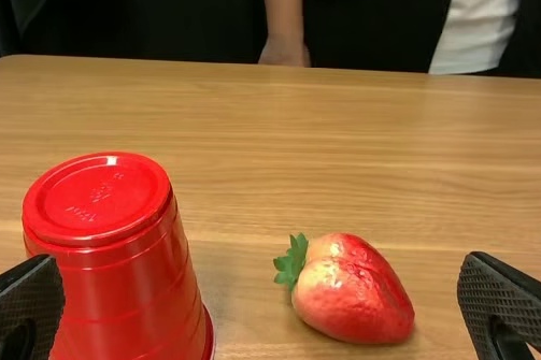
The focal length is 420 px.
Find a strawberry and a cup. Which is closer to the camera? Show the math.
Strawberry: at (350, 294), depth: about 22.3 cm
Cup: at (137, 332), depth: about 18.1 cm
Comparison: 18.1 < 22.3
Closer to the camera: cup
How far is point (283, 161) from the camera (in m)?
0.41
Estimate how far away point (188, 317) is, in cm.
20.6
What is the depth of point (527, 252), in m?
0.31
